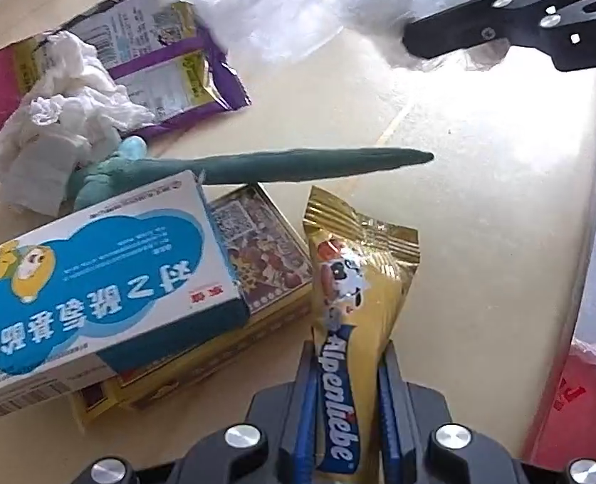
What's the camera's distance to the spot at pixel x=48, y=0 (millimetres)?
Approximately 409 mm.
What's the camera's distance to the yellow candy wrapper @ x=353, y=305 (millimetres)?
Approximately 107 mm.
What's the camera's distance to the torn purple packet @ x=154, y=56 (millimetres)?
Approximately 240 mm.
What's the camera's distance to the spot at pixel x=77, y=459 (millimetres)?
Approximately 139 mm.
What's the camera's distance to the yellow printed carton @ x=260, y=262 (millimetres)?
Approximately 159 mm.
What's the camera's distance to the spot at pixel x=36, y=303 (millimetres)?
Approximately 130 mm.
